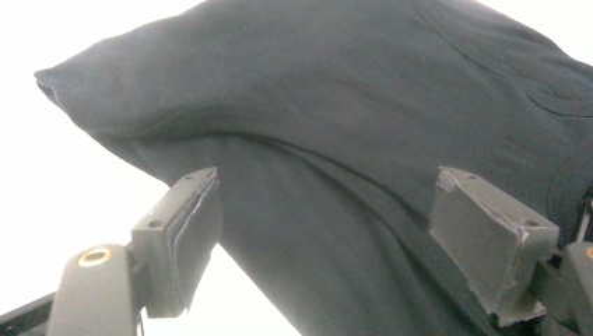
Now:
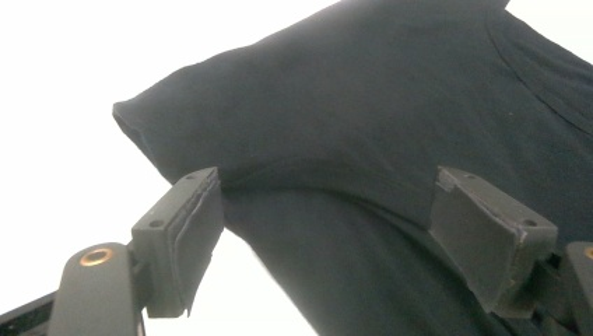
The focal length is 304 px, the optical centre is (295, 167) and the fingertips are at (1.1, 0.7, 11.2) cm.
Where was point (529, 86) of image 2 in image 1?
[444, 37]
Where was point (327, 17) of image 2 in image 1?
out of view
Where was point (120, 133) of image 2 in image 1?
[46, 101]
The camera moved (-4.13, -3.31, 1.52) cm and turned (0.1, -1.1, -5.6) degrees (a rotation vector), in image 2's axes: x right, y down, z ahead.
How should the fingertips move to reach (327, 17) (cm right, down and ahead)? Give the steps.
Same point in image 1: out of view, so can't triangulate
Depth ≈ 23.7 cm
Right of the camera = (x − centre x) × depth ÷ focal length = (327 − 295) × 23.7 ÷ 304 = 2.5 cm
Down from the camera = (y − centre y) × depth ÷ focal length = (17 − 167) × 23.7 ÷ 304 = -11.7 cm
Offset = (right, down, depth) − fingertips = (2.5, -11.7, 23.7) − (1.1, 0.7, 11.2) = (1.4, -12.4, 12.5) cm
Is that point where the fingertips would close? no
